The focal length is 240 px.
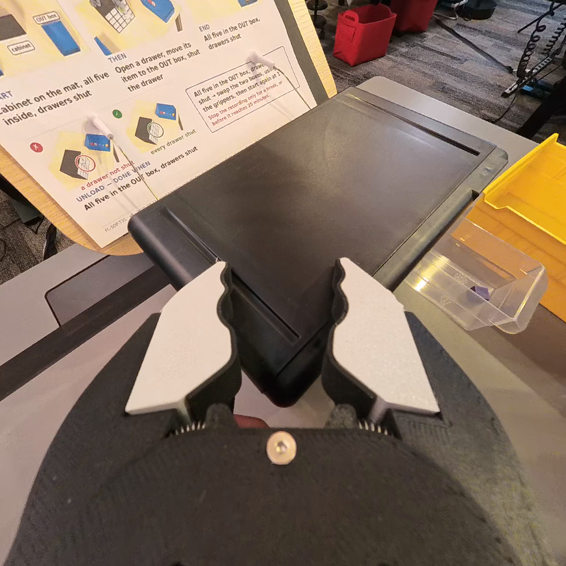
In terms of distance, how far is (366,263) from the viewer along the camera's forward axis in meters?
0.144

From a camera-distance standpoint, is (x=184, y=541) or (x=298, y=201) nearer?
(x=184, y=541)

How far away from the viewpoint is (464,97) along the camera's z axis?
1.911 meters

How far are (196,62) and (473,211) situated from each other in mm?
402

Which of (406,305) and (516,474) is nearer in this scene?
(516,474)

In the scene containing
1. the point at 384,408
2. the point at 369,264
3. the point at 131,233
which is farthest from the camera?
the point at 131,233

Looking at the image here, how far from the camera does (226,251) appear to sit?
0.149 metres

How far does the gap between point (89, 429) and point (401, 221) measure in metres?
0.178

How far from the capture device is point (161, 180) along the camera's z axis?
8.55 inches

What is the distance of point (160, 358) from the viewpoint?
0.236ft

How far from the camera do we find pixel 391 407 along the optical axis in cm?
6.0

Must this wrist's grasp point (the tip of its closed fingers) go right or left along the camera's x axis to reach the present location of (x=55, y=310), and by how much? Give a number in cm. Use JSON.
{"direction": "left", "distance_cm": 34.6}

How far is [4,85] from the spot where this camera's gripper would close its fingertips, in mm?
232

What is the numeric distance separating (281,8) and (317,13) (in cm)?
377.1

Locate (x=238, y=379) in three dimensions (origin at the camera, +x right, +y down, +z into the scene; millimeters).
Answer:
(-15, 32, 78)

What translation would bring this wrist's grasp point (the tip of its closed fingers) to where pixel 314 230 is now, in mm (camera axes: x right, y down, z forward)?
(21, -24, 13)

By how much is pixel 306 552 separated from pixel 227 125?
0.960ft

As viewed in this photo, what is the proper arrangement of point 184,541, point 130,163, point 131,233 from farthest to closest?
point 130,163, point 131,233, point 184,541

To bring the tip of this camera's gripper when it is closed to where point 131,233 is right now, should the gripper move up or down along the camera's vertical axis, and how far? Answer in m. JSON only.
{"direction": "up", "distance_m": 0.024}

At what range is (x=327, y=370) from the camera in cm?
7.3

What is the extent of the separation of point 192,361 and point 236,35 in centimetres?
31.5

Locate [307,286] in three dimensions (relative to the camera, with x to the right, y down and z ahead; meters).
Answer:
(0.014, 0.002, 0.138)

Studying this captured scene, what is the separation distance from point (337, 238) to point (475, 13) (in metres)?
4.321

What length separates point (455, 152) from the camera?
0.191m

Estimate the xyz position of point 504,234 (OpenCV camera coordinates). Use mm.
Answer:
(318, -69, 340)

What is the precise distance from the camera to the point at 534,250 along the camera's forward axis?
322mm

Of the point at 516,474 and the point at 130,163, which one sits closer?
the point at 516,474
